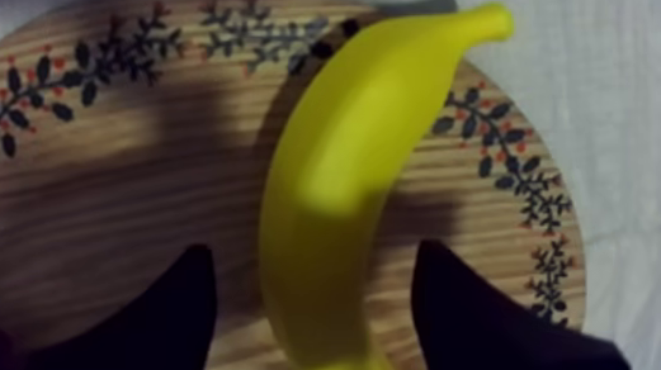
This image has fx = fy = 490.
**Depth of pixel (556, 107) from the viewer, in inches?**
7.4 in

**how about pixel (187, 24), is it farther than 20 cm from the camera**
no

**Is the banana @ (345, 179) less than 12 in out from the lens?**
yes

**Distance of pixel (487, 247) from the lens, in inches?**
7.5 in

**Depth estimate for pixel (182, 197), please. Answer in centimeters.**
16.2 cm

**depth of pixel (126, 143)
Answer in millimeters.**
150 mm

